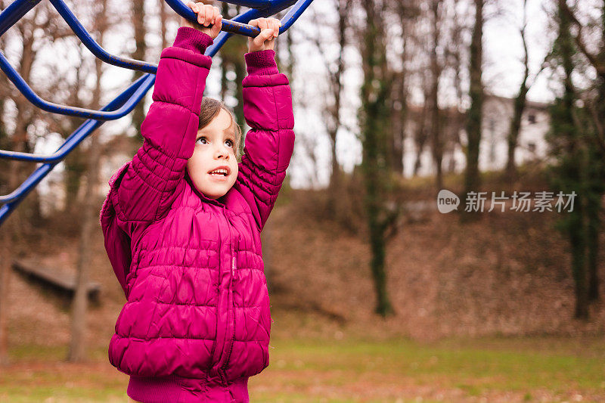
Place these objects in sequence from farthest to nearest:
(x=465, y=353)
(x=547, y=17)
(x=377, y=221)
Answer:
(x=377, y=221) > (x=465, y=353) > (x=547, y=17)

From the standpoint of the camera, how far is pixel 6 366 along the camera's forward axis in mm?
11352

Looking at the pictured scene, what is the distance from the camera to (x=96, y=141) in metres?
12.1

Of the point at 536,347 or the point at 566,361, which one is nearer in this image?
the point at 566,361

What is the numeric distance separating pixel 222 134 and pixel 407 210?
1871 centimetres

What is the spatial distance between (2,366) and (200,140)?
11207 mm

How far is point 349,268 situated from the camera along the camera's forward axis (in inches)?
752

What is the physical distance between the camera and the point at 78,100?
11.0 m

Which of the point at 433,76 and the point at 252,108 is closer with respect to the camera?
the point at 252,108

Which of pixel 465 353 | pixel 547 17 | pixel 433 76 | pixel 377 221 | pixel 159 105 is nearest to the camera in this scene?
pixel 159 105

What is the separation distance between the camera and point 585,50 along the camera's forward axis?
24.5 feet

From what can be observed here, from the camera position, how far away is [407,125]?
27.9 m

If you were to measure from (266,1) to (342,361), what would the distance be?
34.8 ft

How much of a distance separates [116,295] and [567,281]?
12265 millimetres

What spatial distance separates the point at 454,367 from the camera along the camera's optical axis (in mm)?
10719

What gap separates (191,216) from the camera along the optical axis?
1.82 meters

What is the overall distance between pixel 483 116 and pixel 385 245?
512 centimetres

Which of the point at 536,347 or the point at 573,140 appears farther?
the point at 536,347

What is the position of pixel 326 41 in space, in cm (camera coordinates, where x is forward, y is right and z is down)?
(1975, 77, -517)

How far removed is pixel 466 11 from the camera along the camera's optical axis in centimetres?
1870

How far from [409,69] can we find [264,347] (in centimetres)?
2200

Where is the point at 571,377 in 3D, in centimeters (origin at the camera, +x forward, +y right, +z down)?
(903, 398, 261)

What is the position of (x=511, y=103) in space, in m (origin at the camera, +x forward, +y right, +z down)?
(16.25, 5.58, -2.60)
